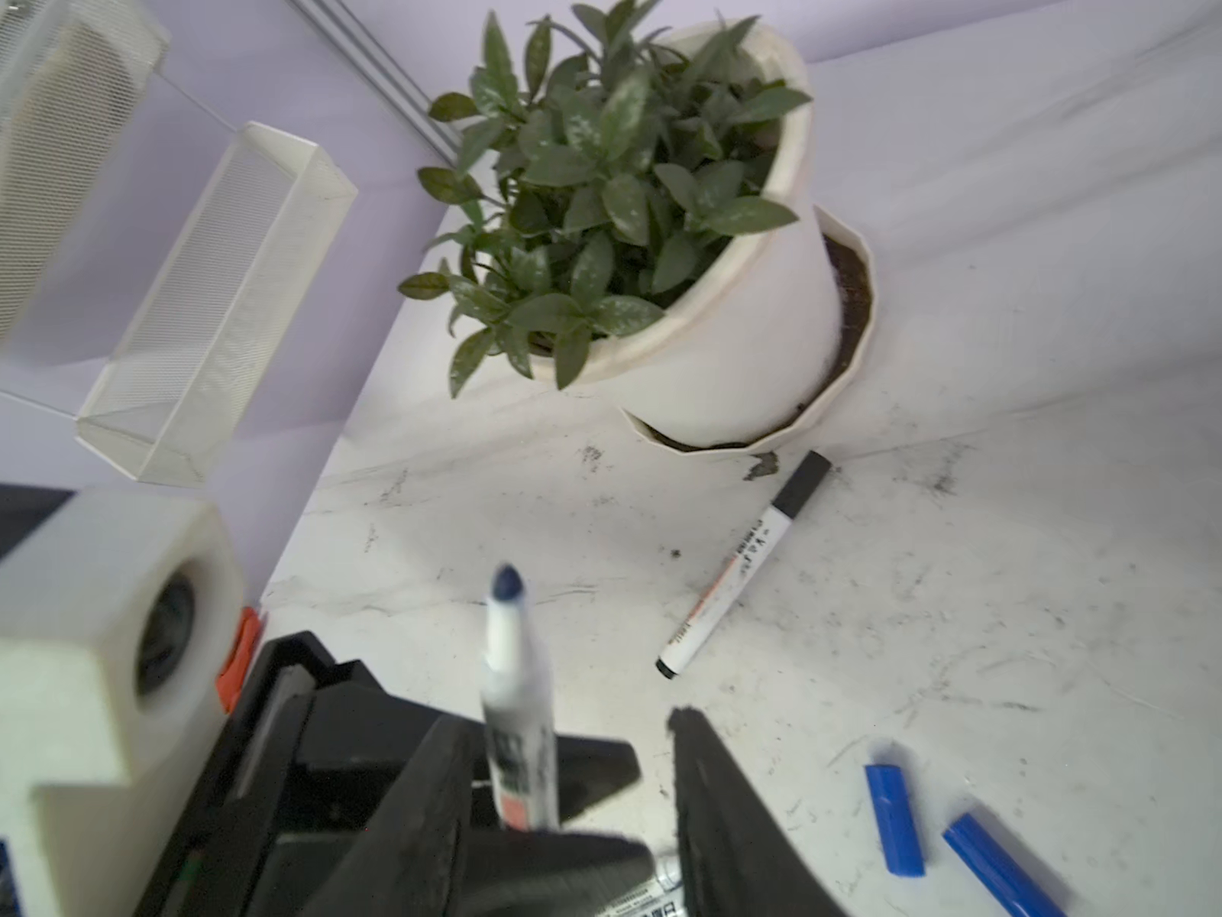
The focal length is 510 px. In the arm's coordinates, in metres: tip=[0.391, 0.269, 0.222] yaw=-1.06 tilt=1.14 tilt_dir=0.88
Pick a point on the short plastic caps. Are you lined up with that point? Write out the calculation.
Short plastic caps: pixel (894, 818)
Where the gripper would land if lowered straight down: (558, 737)
Error right in the picture ≈ 0.022 m
Error up in the picture ≈ -0.020 m
Picture right, in the arm's axes = (cos(yaw), sin(yaw)) = (cos(-1.06), sin(-1.06)) = (0.489, -0.872)
Picture up, in the arm's axes = (-sin(yaw), cos(yaw)) = (0.872, 0.489)
Move = error right · picture right + error up · picture up = 0.022 · (0.489, -0.872) + (-0.020) · (0.872, 0.489) = (-0.007, -0.029) m
New position = tip + move = (0.391, 0.269) + (-0.007, -0.029) = (0.384, 0.240) m
Distance to move = √((-0.007)² + (-0.029)²) = 0.030 m
Lined up (within 0.02 m)? 0.030 ≥ 0.02, so no
